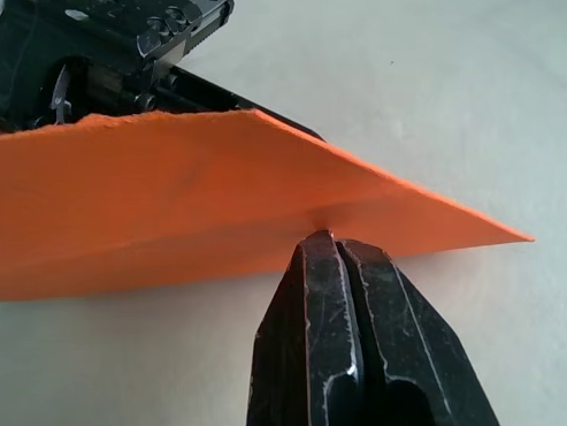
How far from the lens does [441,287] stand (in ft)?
0.454

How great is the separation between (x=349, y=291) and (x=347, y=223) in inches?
1.20

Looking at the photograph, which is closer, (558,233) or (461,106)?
(558,233)

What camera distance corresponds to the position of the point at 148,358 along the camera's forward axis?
0.433ft

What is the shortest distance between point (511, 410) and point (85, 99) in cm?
14.5

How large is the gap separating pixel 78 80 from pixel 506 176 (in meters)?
0.142

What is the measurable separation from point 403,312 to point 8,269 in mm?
98

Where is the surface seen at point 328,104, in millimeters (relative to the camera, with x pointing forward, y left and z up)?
(183, -19, 45)

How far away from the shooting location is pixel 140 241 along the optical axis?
0.109 meters

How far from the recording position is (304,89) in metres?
0.189

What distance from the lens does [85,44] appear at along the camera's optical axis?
0.356ft

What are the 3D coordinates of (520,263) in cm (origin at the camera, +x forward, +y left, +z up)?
(14.0, -7.6, -1.6)

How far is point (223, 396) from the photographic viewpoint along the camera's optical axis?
0.126 m

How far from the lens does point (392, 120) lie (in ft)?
0.577

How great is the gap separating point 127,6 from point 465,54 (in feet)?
0.466

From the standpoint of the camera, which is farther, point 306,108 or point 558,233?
point 306,108

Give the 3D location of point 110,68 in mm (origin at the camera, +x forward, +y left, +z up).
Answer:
(113, 43, 36)

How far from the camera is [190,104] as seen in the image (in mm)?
136

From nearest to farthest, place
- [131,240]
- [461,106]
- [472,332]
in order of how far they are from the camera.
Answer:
[131,240] < [472,332] < [461,106]

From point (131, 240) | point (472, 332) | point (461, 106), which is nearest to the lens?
point (131, 240)

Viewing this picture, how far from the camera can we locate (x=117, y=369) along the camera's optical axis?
13.1cm

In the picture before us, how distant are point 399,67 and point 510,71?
0.046 m

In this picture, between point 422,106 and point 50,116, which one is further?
point 422,106
